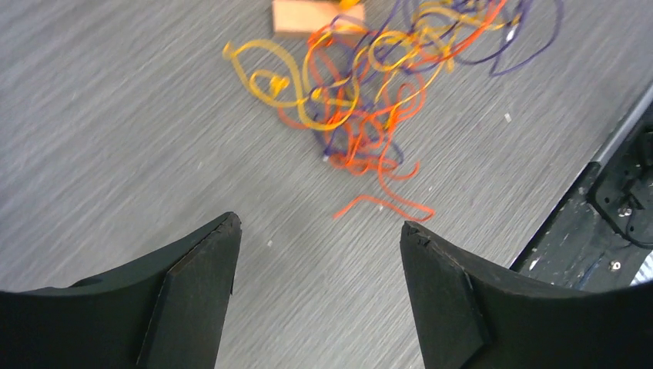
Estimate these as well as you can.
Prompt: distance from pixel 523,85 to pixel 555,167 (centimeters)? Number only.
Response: 8.8

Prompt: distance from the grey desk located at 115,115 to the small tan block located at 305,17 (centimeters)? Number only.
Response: 16.1

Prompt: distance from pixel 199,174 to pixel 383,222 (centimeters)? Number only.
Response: 15.0

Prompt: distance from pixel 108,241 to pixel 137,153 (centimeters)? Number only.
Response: 6.5

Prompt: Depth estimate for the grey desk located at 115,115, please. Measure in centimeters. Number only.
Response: 23.6

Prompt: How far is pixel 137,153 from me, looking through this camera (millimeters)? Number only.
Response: 238

